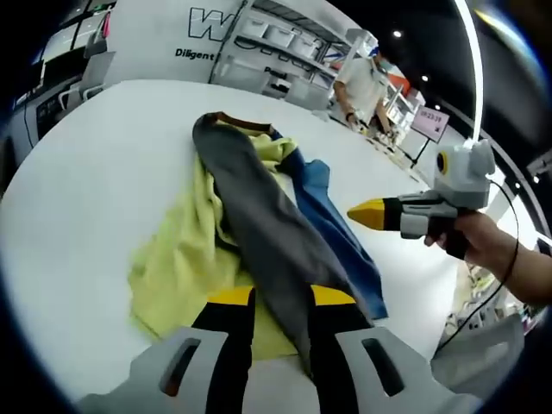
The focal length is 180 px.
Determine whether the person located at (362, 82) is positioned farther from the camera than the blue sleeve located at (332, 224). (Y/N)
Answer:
Y
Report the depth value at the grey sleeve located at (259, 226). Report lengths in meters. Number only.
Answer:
0.16
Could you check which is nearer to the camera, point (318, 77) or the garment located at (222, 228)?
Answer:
garment located at (222, 228)
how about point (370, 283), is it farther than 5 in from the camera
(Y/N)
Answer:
Y
